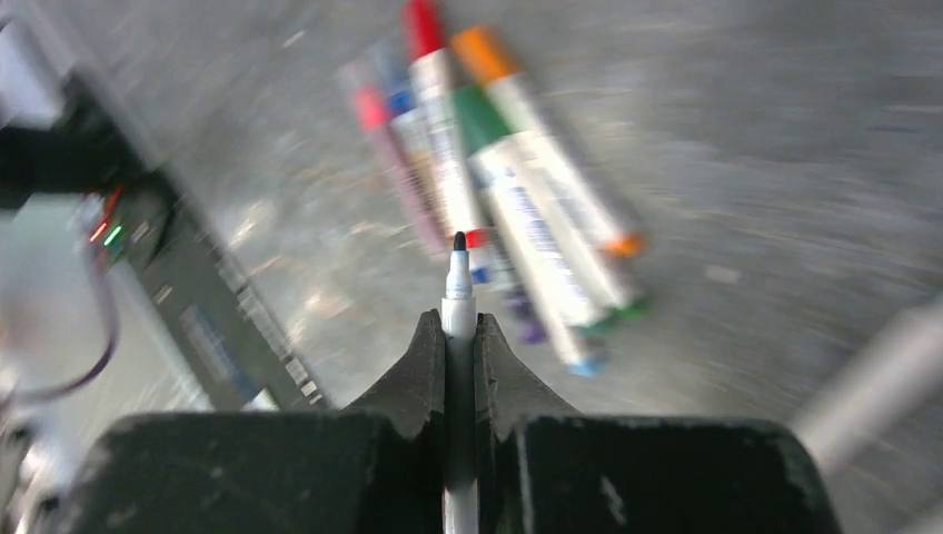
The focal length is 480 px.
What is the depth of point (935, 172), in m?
0.147
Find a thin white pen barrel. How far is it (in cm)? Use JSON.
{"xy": [892, 375], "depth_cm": 15.6}
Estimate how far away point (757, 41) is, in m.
0.166
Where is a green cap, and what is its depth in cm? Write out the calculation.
Pixel: (483, 125)
Edges: (459, 124), (493, 106)
Size in the image = sqrt((493 - 459)^2 + (124 - 106)^2) = 38 px
Actual size ≈ 1.7 cm
Distance from the camera = focal length * actual size / size in the image = 480 * 1.7 / 38 = 21.5 cm
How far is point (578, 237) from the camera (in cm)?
19.7
